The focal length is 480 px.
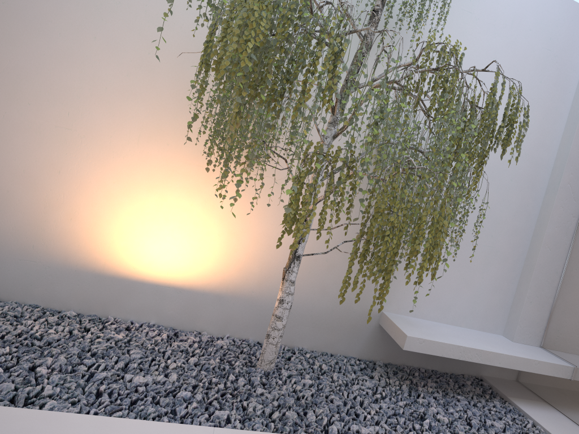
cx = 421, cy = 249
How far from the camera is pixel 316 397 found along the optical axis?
288 centimetres

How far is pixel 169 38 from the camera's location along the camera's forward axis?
10.3ft

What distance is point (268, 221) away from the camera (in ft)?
11.5

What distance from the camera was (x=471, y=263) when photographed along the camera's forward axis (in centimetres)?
410

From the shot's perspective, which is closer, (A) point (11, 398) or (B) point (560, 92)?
(A) point (11, 398)

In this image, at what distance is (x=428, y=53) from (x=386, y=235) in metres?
1.03

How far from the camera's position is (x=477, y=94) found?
12.9ft

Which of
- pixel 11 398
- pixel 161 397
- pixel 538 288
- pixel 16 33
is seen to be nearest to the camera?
pixel 11 398

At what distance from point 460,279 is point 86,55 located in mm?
3087

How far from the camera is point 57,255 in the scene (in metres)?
3.10

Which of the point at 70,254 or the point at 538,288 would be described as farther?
the point at 538,288

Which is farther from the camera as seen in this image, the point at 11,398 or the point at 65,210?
the point at 65,210

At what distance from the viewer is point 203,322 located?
3444 millimetres

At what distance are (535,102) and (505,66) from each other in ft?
1.32

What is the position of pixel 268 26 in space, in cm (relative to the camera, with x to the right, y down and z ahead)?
(-64, -89, 190)

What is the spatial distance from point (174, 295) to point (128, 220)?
594 millimetres

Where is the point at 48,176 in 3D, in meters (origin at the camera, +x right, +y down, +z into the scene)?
(-2.40, -0.47, 3.03)

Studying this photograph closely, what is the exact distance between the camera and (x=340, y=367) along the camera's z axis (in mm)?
3524

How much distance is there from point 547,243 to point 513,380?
131 cm

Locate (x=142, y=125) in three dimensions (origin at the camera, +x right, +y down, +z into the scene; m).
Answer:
(-1.88, -0.82, 3.16)

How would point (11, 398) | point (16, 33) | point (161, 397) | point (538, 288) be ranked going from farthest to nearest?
point (538, 288), point (16, 33), point (161, 397), point (11, 398)

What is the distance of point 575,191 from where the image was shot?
4.14m

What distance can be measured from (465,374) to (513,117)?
2.35 meters
